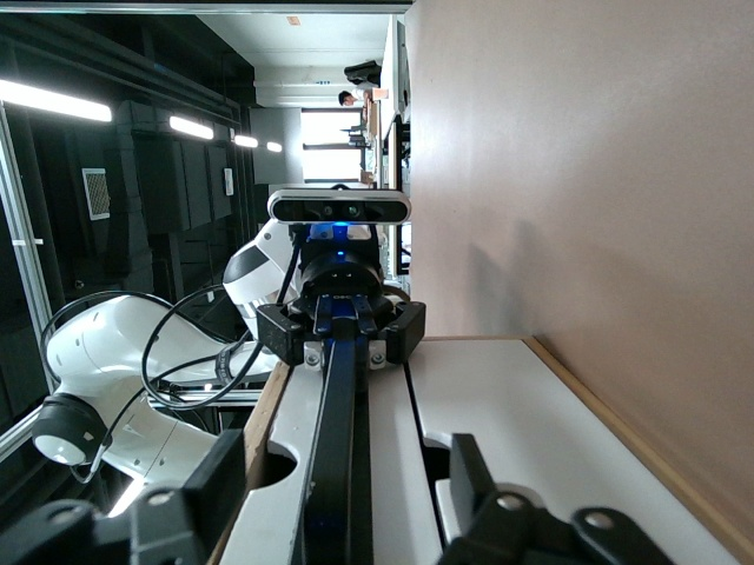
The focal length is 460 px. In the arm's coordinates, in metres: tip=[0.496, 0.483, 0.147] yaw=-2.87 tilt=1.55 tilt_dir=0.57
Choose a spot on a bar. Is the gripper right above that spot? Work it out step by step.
Bar: pixel (336, 424)
Spot straight below the gripper: (350, 450)
Error right in the picture ≈ -0.019 m
Error up in the picture ≈ -0.004 m
Picture right, in the arm's axes = (cos(yaw), sin(yaw)) = (cos(-2.87), sin(-2.87)) = (-0.963, -0.268)
Picture up, in the arm's axes = (-sin(yaw), cos(yaw)) = (0.268, -0.963)
Move = error right · picture right + error up · picture up = -0.019 · (-0.963, -0.268) + (-0.004) · (0.268, -0.963) = (0.017, 0.009) m
New position = tip + move = (0.496, 0.483) + (0.017, 0.009) = (0.513, 0.492) m
Distance to move = √(0.017² + 0.009²) = 0.019 m
Lined up (within 0.02 m)? 0.019 < 0.02, so yes
